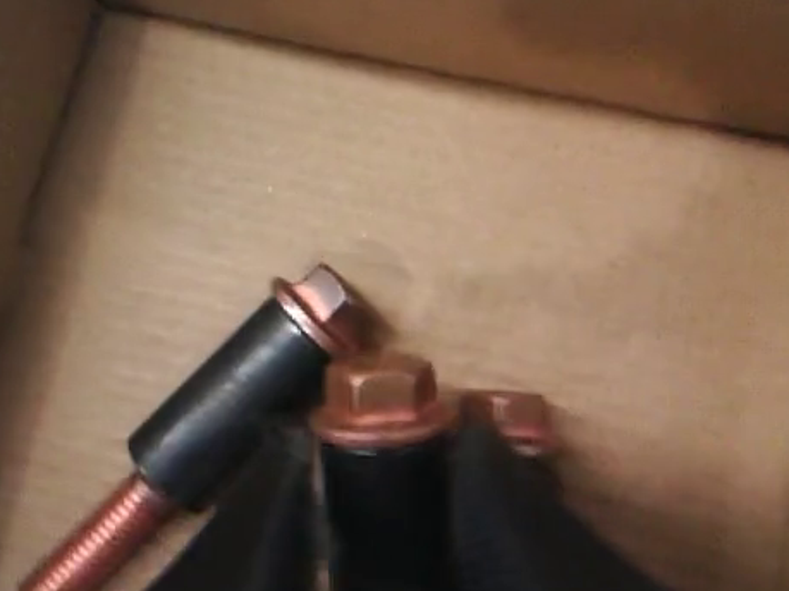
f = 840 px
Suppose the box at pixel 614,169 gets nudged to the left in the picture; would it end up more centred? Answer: Yes
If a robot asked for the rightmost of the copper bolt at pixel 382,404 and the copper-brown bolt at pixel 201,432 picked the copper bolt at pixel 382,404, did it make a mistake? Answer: No
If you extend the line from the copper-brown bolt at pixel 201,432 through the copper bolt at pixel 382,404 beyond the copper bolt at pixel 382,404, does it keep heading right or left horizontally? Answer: Right
